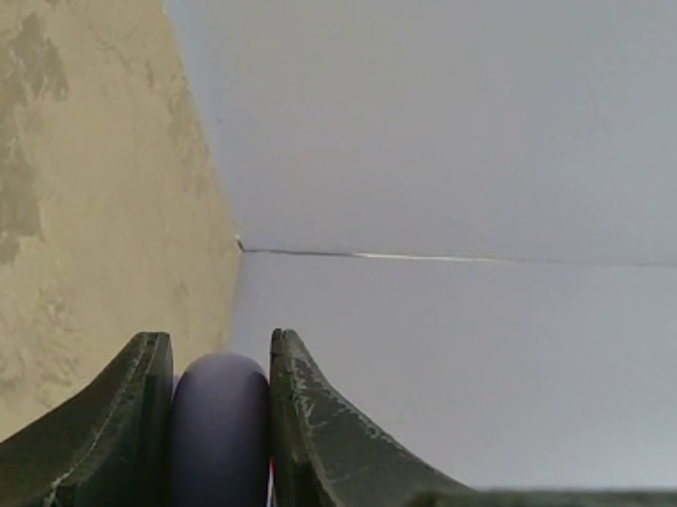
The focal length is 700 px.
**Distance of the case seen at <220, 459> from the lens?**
Roughly 122 mm from the viewpoint.

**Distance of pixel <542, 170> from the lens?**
Roughly 787 mm from the viewpoint.

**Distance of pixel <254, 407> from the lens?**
Roughly 128 mm from the viewpoint.

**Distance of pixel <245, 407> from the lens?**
Roughly 127 mm from the viewpoint.

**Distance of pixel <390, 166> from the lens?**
Roughly 793 mm from the viewpoint.

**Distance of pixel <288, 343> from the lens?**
Roughly 132 mm from the viewpoint.

